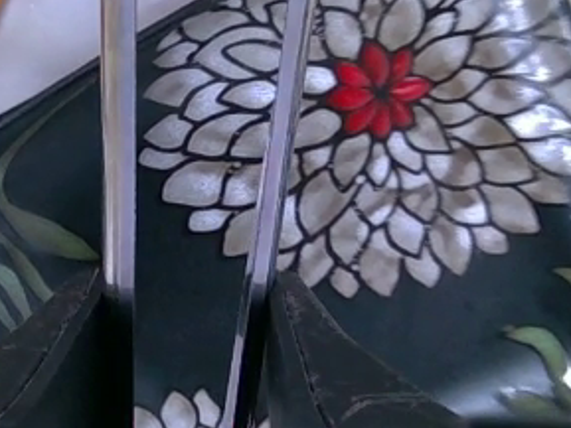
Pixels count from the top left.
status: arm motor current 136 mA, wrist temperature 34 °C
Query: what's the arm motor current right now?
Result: the arm motor current is 136 mA.
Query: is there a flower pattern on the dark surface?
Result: yes, there's a big flower pattern on it.
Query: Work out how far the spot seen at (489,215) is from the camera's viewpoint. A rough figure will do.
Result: around 25cm
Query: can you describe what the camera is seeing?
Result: two long, shiny bars reach over a dark, glossy surface decorated with a big pale flower that has a red center. there are some green leaves and part of another pale flower near the edges. a pale area shows in the upper left corner.
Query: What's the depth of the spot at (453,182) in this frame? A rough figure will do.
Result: around 24cm
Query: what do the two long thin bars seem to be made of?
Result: they look like shiny metal.
